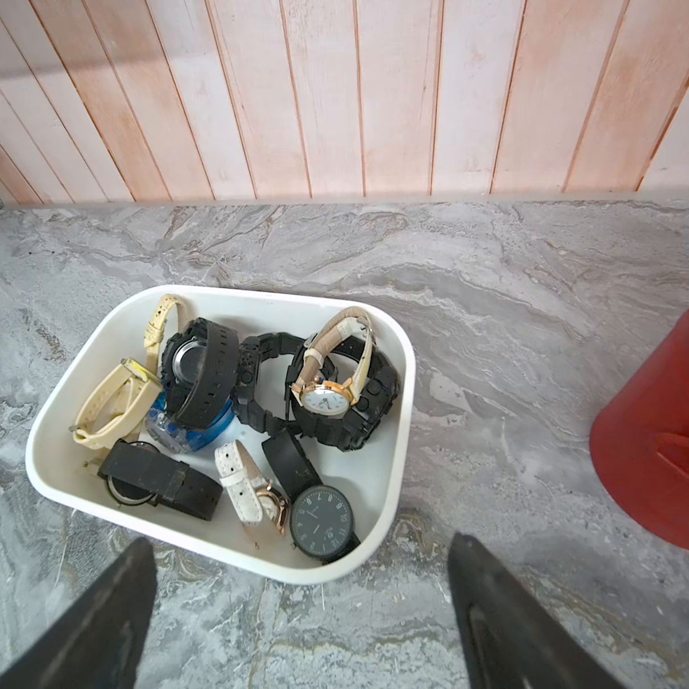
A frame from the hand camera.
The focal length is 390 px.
(1) Determine whether the storage box located at (x=361, y=472) or the thin cream-strapped watch located at (x=326, y=398) is closer to the gripper's fingertip.
Solution: thin cream-strapped watch
(2) State whether the black watch located at (x=197, y=393) appears left or right of the gripper.
Solution: left
(3) Robot, how far forward along the approach axis is the black watch located at (x=197, y=393) from your fingertips in cm? A rough figure will do. Digits only.
Solution: 14
